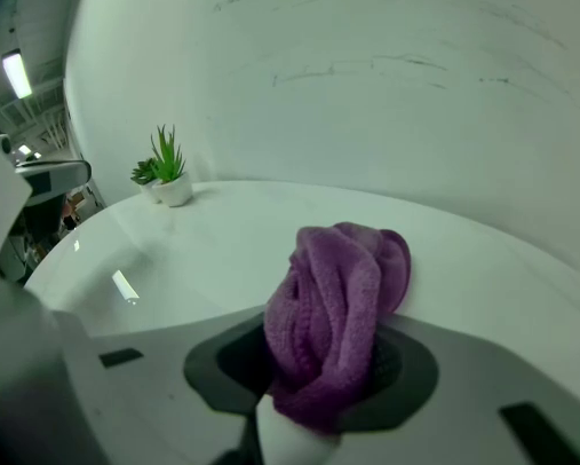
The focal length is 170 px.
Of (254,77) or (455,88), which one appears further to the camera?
(254,77)

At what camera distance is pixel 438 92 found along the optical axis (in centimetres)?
11.4

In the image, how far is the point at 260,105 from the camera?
0.23m

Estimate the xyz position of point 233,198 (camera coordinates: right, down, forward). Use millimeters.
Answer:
(-92, -54, 278)

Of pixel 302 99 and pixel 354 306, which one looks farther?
pixel 302 99

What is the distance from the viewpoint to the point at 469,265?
11.6 centimetres

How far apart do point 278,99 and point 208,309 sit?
268 millimetres

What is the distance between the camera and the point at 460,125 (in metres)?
0.12

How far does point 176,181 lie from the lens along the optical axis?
264 mm

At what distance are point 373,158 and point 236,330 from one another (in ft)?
0.77

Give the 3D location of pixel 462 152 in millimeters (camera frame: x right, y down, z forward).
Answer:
(209, -95, 137)

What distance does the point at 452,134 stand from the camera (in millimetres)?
132

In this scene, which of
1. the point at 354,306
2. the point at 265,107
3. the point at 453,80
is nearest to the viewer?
the point at 354,306

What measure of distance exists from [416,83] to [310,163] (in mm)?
179

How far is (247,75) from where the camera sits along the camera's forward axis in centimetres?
20.2

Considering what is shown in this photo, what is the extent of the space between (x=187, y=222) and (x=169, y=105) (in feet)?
1.00

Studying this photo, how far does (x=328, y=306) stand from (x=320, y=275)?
0.62 inches

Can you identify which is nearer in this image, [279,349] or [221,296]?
[279,349]

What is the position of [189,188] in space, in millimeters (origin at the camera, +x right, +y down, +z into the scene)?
(-187, -77, 297)

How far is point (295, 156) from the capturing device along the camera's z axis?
0.838ft

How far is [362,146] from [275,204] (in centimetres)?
14.5

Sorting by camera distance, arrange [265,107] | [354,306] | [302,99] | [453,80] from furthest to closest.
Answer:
[265,107] > [302,99] > [453,80] > [354,306]

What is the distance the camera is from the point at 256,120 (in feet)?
0.81
